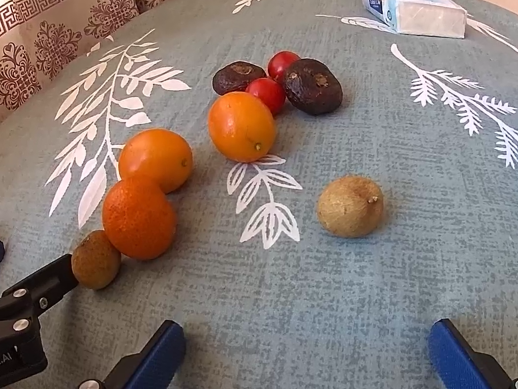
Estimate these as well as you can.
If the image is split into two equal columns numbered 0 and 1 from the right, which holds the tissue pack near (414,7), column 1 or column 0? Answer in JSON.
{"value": "column 0"}
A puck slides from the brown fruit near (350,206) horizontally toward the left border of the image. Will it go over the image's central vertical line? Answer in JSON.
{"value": "yes"}
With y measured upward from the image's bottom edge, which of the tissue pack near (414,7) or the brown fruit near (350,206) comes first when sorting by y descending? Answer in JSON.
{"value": "the tissue pack"}
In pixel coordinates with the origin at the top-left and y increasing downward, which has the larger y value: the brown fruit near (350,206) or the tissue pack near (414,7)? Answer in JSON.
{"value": "the brown fruit"}
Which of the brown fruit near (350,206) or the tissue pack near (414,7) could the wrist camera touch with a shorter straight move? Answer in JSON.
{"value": "the brown fruit"}
